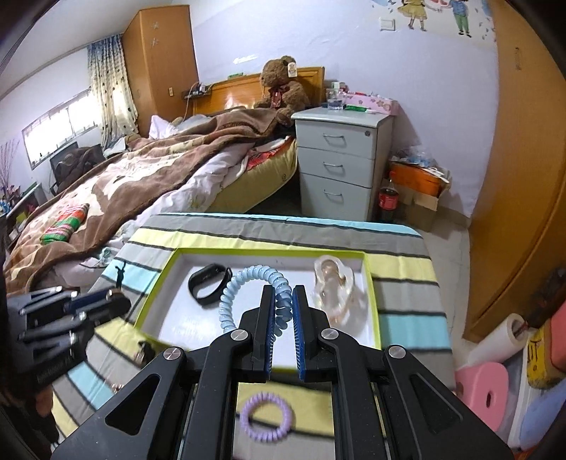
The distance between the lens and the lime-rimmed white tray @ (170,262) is 29 centimetres.
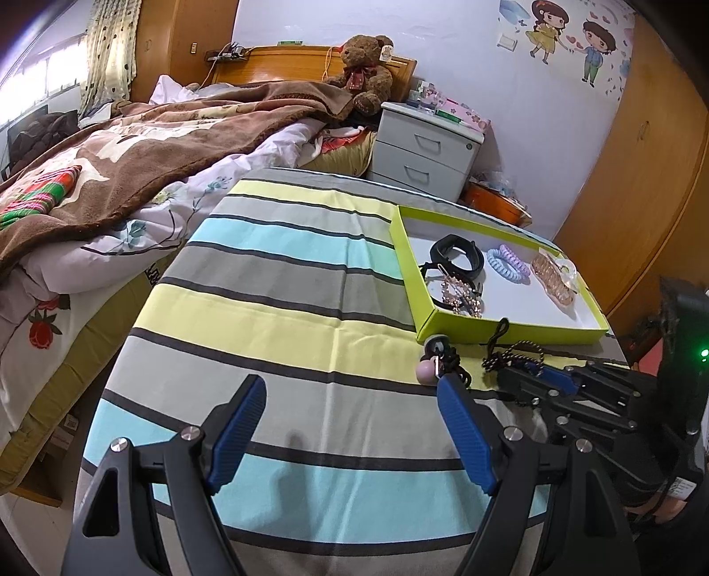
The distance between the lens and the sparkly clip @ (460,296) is 22 centimetres.
